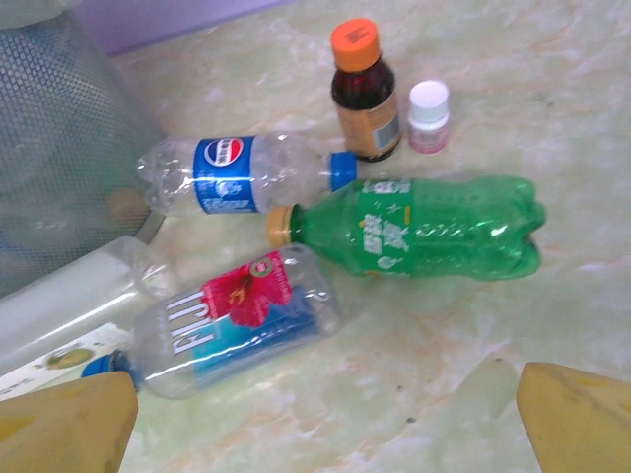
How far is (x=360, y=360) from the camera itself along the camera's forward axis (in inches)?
9.42

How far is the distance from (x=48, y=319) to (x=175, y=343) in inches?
3.67

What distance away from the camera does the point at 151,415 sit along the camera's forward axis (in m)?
0.254

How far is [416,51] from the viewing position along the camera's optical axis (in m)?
0.349

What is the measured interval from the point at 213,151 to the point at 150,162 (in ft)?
0.153

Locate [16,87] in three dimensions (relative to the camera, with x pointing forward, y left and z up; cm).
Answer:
(20.0, 15.9, 7.9)

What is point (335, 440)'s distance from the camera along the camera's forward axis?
0.222 meters

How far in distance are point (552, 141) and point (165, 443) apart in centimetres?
33.8

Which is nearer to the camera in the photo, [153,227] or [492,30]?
[153,227]

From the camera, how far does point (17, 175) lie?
0.211m

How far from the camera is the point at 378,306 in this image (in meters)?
0.252

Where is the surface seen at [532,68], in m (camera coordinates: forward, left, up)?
(0.311, -0.175, 0.138)

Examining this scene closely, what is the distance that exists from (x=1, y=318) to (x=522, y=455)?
1.068 feet

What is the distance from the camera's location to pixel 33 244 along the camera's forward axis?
242 millimetres

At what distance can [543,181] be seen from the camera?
0.265 metres

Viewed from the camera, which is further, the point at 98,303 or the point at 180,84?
the point at 180,84

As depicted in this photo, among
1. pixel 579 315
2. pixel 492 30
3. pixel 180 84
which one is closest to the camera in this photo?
pixel 579 315

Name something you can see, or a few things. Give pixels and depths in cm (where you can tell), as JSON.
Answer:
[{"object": "brown orange-capped vial", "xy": [363, 94], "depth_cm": 24.5}, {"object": "Fiji bottle", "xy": [237, 320], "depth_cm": 21.4}, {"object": "long clear bottle", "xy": [69, 305]}, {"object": "Pepsi bottle", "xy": [237, 175], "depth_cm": 26.1}, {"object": "bin wall", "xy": [59, 148], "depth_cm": 22.7}, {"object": "green bottle", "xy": [424, 227], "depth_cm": 20.7}]
